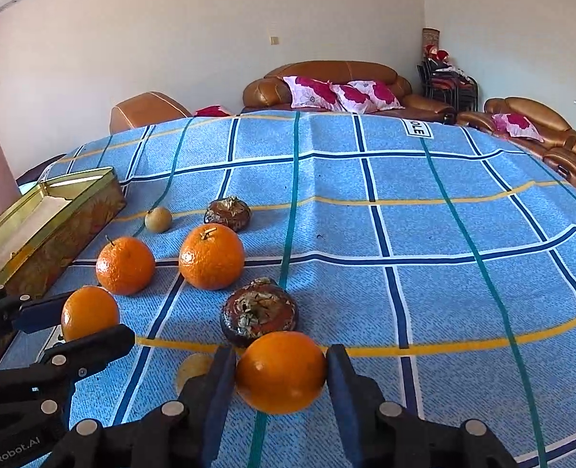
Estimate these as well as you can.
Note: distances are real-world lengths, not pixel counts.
(1) distance the point at (247, 133) and the point at (231, 327)
Solution: It comes to 26.9 cm.
(2) ok so the point at (231, 327) and the point at (174, 91), which one is further away from the camera in this shot
Solution: The point at (174, 91) is the farther one.
(3) Say which is nearer to the lens: the point at (59, 263) or the point at (352, 169).
Solution: The point at (59, 263) is nearer.
(4) I'd like the distance from the camera to the point at (140, 304).
Solution: Its depth is about 18.9 cm.
